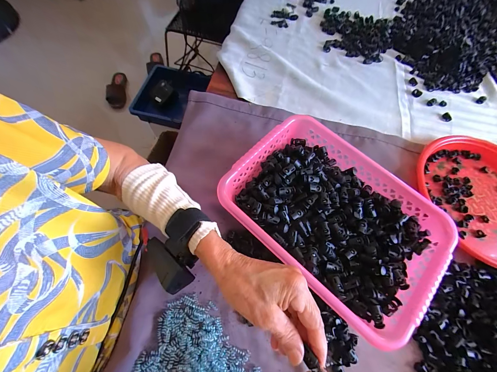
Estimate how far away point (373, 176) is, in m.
0.31
